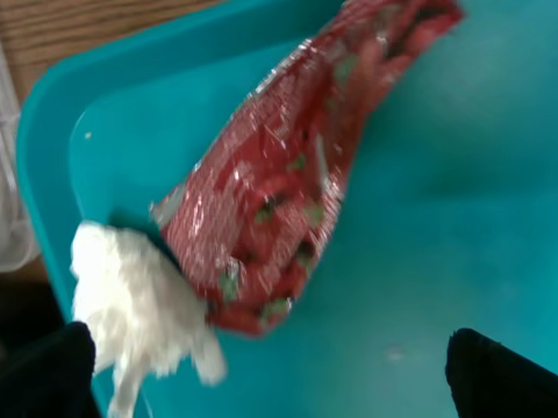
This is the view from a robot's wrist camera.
Is point [555, 67] or is point [376, 259] the farther one from the camera?
Answer: Point [376, 259]
At what distance from the camera does point [548, 258] appear?
Answer: 12.9 cm
Estimate the distance that separates point [138, 338] and point [555, 67].
Answer: 17.2 cm
In this picture, how far from the camera is point [474, 201]?
Answer: 13.1 cm
What's the depth to point [224, 58]?
Answer: 13.9 cm
